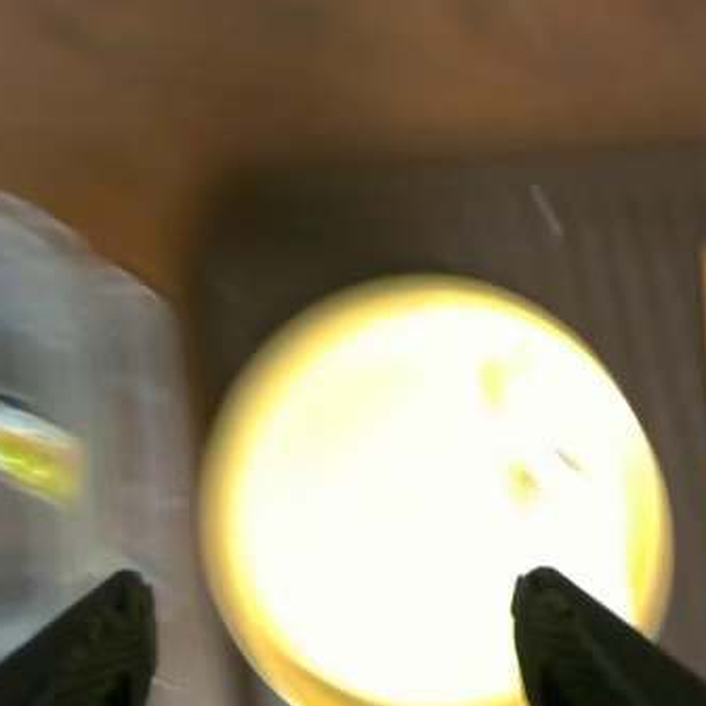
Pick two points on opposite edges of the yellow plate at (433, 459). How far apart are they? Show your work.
Physical size ≈ 18.6 cm
Edge pixels: (250, 661), (602, 371)
Apparent size = √((602 − 250)² + (661 − 371)²) = 456 px
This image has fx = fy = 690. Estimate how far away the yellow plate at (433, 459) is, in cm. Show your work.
Distance from the camera = focal length × physical size ÷ apparent size = 690 × 18.6 ÷ 456 = 28.1 cm
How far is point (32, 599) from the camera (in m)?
0.27
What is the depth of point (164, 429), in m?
0.28
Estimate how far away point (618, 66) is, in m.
0.34
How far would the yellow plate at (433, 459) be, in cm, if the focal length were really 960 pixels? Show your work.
Distance from the camera = focal length × physical size ÷ apparent size = 960 × 18.6 ÷ 456 = 39.2 cm
